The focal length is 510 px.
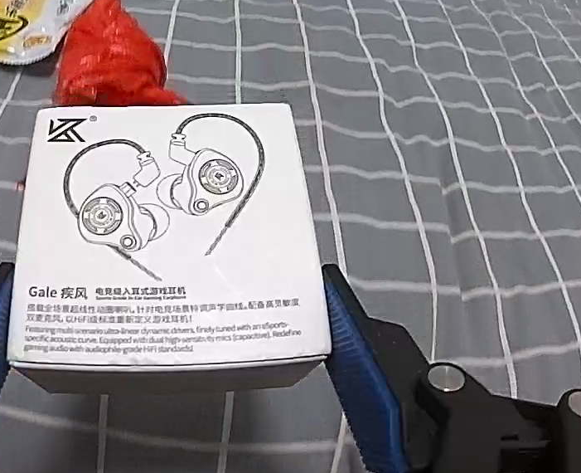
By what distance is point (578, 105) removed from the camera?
38.6cm

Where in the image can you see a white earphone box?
(169, 236)

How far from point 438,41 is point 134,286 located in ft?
1.232

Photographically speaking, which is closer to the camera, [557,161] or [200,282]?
[200,282]

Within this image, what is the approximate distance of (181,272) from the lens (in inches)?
4.32

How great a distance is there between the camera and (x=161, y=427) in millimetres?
190

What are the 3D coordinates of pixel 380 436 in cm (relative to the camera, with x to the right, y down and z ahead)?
(1.7, 3.4, 8.2)

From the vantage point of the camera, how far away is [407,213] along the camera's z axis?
0.897 feet

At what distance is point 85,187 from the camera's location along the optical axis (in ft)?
0.372

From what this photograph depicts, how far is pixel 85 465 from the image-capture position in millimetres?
185

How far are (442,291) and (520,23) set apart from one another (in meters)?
0.351

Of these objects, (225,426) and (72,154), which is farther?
(225,426)

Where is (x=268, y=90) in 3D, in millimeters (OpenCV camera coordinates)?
(-13, -93, 317)

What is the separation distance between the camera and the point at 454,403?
0.081 m

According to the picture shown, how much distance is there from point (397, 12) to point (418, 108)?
0.434 ft

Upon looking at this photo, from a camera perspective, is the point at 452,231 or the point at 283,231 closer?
the point at 283,231

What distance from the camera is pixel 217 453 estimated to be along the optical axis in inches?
7.59

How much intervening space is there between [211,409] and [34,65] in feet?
0.826
